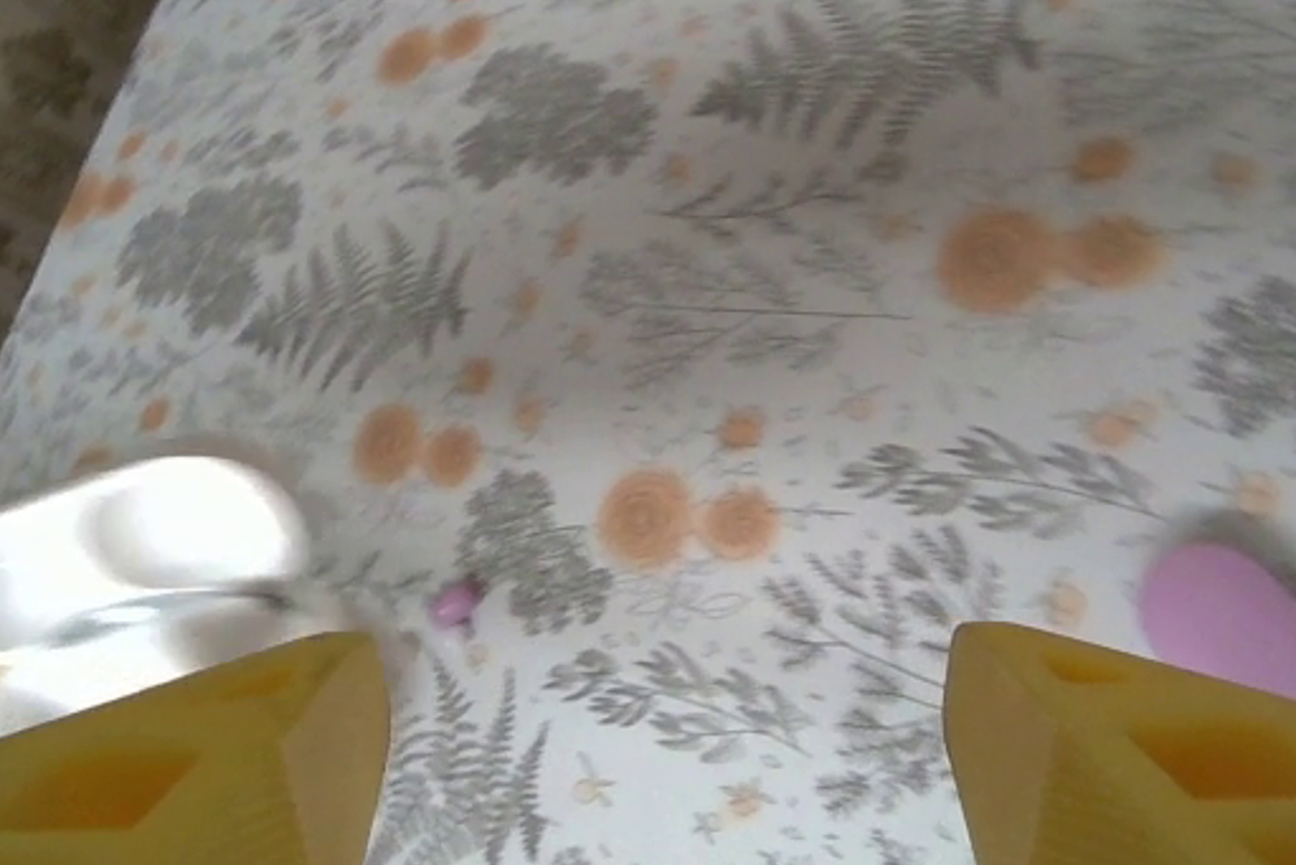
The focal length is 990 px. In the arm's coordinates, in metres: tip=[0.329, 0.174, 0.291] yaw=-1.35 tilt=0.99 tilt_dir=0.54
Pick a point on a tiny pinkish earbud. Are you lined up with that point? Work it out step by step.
Tiny pinkish earbud: at (457, 599)
Where the gripper would land if it went straight down: (1034, 756)
Gap right in the picture ~ -0.223 m
Gap up in the picture ~ 0.070 m
Picture right, in the arm's axes = (cos(yaw), sin(yaw)) = (cos(-1.35), sin(-1.35)) = (0.219, -0.976)
Picture up, in the arm's axes = (-sin(yaw), cos(yaw)) = (0.976, 0.219)
Move = gap right * picture right + gap up * picture up = -0.223 * (0.219, -0.976) + 0.070 * (0.976, 0.219) = (0.019, 0.233) m
New position = tip + move = (0.329, 0.174) + (0.019, 0.233) = (0.348, 0.407) m
Length of the move = sqrt(0.019**2 + 0.233**2) = 0.234 m
Lined up (within 0.02 m)? 0.234 >= 0.02, so no
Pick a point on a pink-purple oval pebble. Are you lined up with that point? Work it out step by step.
Pink-purple oval pebble: at (1218, 615)
Where the gripper would land if it went straight down: (1034, 756)
Gap right in the picture ~ 0.061 m
Gap up in the picture ~ 0.035 m
Picture right, in the arm's axes = (cos(yaw), sin(yaw)) = (cos(-1.35), sin(-1.35)) = (0.219, -0.976)
Picture up, in the arm's axes = (-sin(yaw), cos(yaw)) = (0.976, 0.219)
Move = gap right * picture right + gap up * picture up = 0.061 * (0.219, -0.976) + 0.035 * (0.976, 0.219) = (0.048, -0.052) m
New position = tip + move = (0.329, 0.174) + (0.048, -0.052) = (0.377, 0.122) m
Length of the move = sqrt(0.048**2 + (-0.052)**2) = 0.071 m
Lined up (within 0.02 m)? 0.071 >= 0.02, so no
